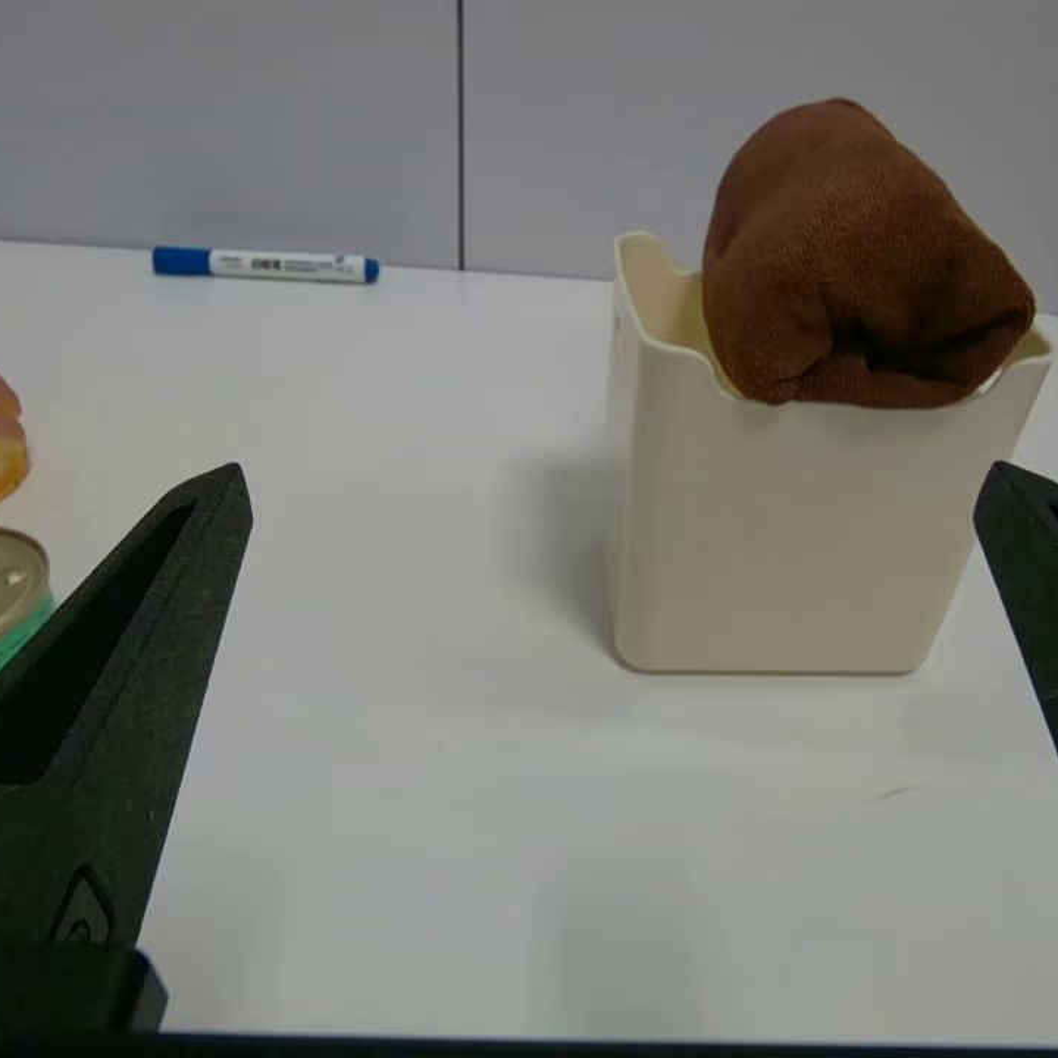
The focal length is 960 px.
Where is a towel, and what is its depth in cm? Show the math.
Pixel: (869, 303)
Opposite edges: (729, 376), (948, 190)
Span in the image = √((948 - 729)² + (376 - 190)²) = 287 px
Physical span ≈ 7.1 cm
Distance = focal length × physical span / span in the image = 960 × 7.1 / 287 = 23.7 cm
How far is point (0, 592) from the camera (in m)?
0.300
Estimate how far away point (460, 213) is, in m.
0.614
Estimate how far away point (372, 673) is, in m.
0.326
